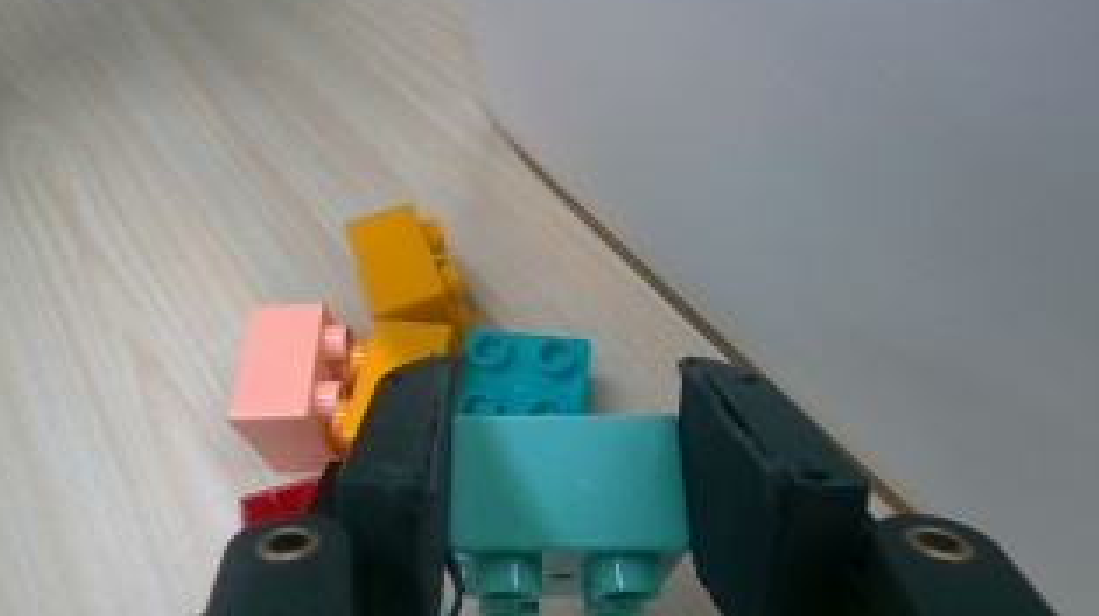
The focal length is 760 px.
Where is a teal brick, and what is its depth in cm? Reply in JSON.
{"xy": [568, 495], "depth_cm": 8.5}
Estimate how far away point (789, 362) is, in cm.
17.1
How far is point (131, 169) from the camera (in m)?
0.26
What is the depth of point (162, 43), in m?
0.30
